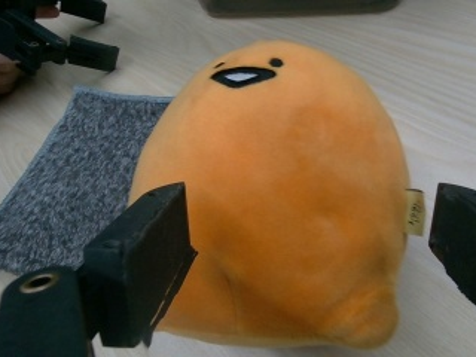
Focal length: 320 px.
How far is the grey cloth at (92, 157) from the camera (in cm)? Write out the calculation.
Real size ≈ 15.6 cm
Edges: (11, 271), (138, 95)
Size in the image = √((138 - 11)² + (271 - 95)²) = 217 px
Depth = focal length × real size / size in the image = 320 × 15.6 / 217 = 23.0 cm
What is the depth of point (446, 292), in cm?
16.8
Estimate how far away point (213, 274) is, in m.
0.107
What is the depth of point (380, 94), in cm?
24.0
